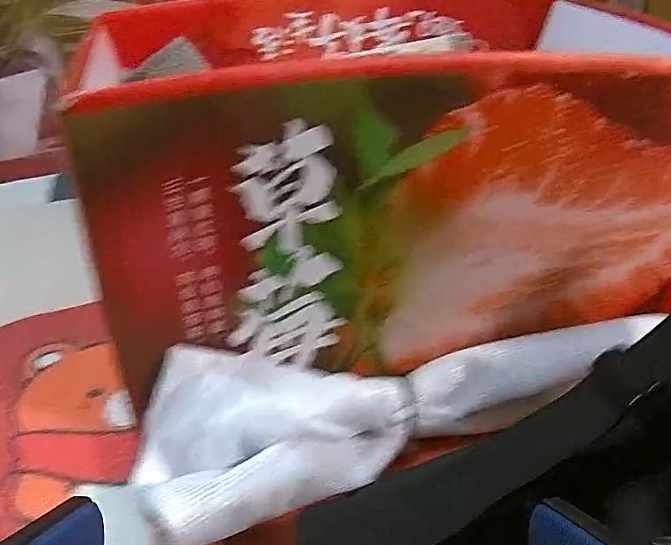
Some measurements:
Depth comparison between the white knotted cloth @ x=326, y=431 and the red bear mat @ x=23, y=422: which is farther? Tell me briefly. The red bear mat.
What distance separates pixel x=652, y=102 from the camera? Answer in a sentence. The depth is 0.212 meters.
Estimate the distance between the camera and pixel x=309, y=201. Answer in a sentence. I'd estimate 0.195 meters.
Tell me the distance from the camera to the box @ x=442, y=210. Answer in a sentence. The box @ x=442, y=210 sits about 0.210 meters away.
